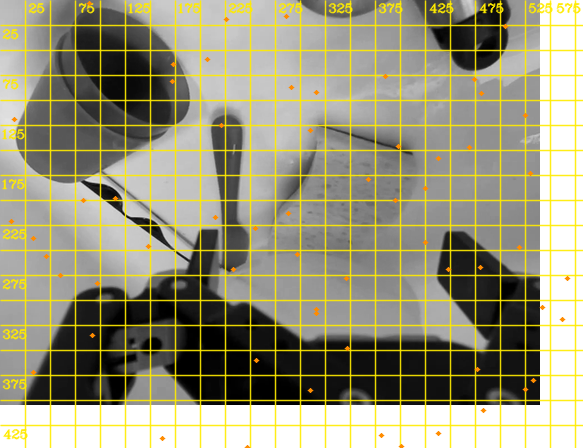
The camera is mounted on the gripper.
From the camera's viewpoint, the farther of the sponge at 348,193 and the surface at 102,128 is the sponge at 348,193.
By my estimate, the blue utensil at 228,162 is 30.5 cm from the camera.
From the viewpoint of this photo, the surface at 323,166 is 27.9 cm away.
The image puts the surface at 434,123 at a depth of 27.5 cm.
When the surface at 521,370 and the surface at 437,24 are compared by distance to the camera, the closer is the surface at 521,370.
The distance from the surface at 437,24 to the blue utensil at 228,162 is 15.9 cm.
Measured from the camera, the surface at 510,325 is 9.4 cm away.
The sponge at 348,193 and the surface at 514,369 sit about 21.2 cm from each other.
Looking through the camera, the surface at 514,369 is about 7.9 cm away.
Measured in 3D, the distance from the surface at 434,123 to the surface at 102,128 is 20.5 cm.
